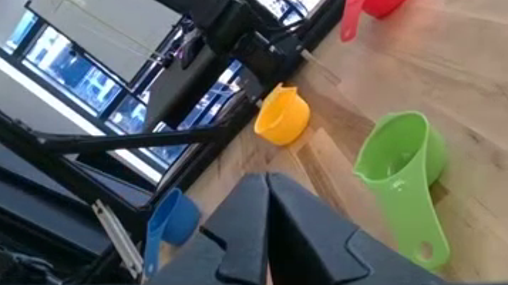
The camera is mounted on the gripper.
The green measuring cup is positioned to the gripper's right.
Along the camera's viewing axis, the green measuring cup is 14.4 inches out.
